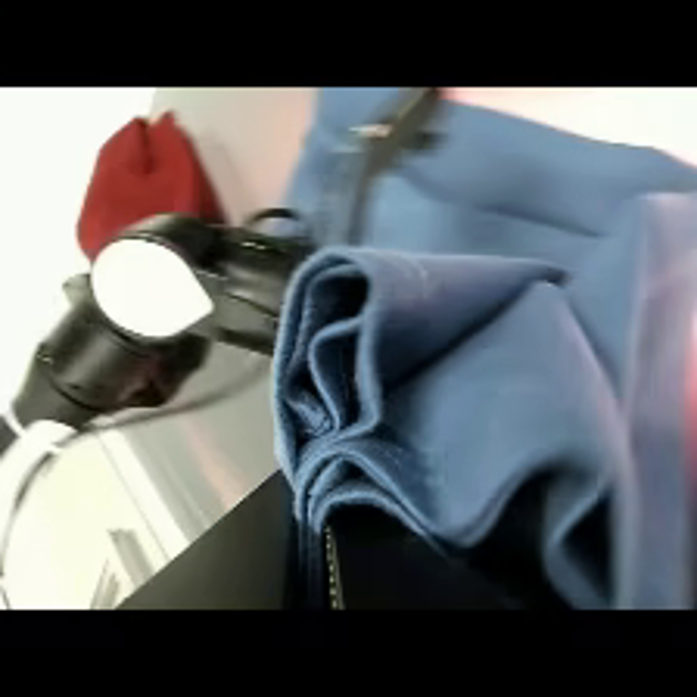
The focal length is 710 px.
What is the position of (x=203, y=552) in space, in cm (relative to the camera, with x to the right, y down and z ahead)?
(-1.9, 3.2, 14.0)

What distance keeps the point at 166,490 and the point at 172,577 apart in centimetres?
70.7

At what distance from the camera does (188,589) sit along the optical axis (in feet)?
0.415

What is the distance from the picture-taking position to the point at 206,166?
81.1cm

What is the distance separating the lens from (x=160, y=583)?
0.127m

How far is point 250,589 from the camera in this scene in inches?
4.96

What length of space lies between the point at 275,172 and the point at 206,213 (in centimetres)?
11.7

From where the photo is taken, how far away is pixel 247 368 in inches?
27.45

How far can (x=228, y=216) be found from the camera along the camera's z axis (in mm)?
757

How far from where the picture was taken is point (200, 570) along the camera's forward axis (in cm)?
13.1

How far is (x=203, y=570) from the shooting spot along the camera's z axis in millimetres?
132

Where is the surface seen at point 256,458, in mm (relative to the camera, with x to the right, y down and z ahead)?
(-44, 68, 676)

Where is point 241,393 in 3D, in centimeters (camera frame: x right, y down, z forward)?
(-6.1, 0.6, 70.5)

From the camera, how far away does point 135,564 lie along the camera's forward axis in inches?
33.81
